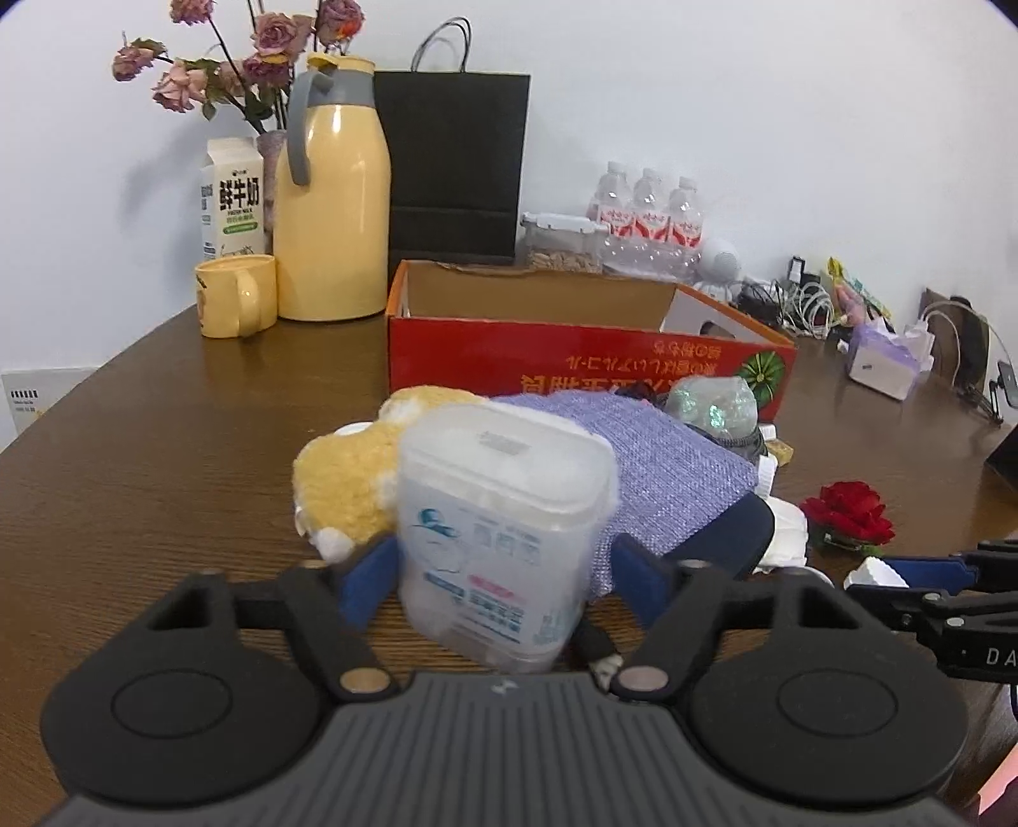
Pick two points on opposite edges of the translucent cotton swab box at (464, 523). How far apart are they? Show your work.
True span ≈ 6.2 cm
Edges: (394, 501), (591, 563)
Apparent span = √((591 − 394)² + (563 − 501)²) = 207 px
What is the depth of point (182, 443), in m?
0.265
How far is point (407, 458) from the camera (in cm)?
13.3
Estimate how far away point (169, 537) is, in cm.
19.1
